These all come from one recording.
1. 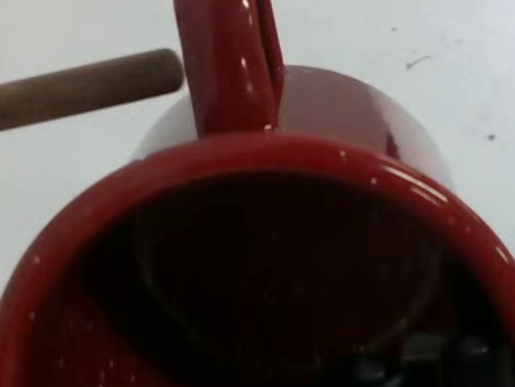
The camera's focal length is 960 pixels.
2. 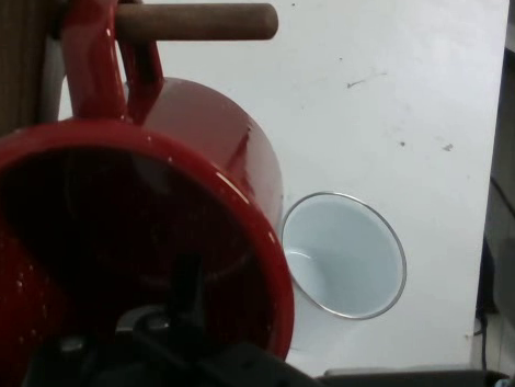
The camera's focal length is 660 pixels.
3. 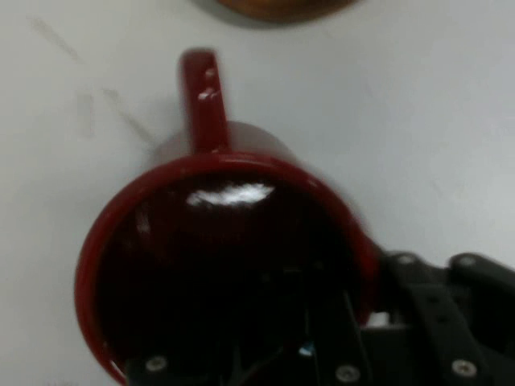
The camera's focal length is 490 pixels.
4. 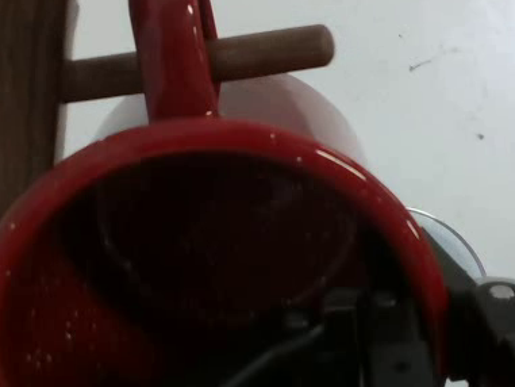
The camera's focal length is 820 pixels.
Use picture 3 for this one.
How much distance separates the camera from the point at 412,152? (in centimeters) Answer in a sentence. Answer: Seen from the camera, the point at 412,152 lies at a depth of 26.6 centimeters.
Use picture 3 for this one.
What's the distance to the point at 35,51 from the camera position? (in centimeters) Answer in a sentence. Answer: From the lens, the point at 35,51 is about 27.2 centimeters away.
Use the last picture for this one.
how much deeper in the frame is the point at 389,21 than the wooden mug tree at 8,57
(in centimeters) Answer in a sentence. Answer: Compared with the wooden mug tree at 8,57, the point at 389,21 is farther from the lens by 44.0 centimeters.
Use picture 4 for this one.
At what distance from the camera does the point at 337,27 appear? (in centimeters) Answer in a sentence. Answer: The point at 337,27 lies at roughly 59.8 centimeters from the camera.
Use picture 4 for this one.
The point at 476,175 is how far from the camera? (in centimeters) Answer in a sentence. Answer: As far as I can tell, the point at 476,175 is 56.2 centimeters from the camera.
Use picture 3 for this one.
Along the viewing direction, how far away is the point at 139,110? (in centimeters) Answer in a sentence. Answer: The distance between the lens and the point at 139,110 is 26.7 centimeters.
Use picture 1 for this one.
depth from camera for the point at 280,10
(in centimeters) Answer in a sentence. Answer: The distance from the camera to the point at 280,10 is 61.8 centimeters.
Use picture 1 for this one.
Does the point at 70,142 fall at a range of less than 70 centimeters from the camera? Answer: Yes
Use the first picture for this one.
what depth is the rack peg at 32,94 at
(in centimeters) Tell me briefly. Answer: The depth of the rack peg at 32,94 is 20.0 centimeters.
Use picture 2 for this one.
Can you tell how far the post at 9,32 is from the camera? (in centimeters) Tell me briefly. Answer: The depth of the post at 9,32 is 17.3 centimeters.
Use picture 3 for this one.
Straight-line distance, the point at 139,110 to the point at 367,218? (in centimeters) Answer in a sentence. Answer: The direct distance between the point at 139,110 and the point at 367,218 works out to 13.8 centimeters.
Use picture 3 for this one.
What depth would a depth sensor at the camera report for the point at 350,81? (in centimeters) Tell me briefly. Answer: The depth of the point at 350,81 is 26.8 centimeters.
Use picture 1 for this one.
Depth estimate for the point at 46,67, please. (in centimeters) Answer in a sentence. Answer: Looking through the camera, the point at 46,67 is about 56.1 centimeters away.
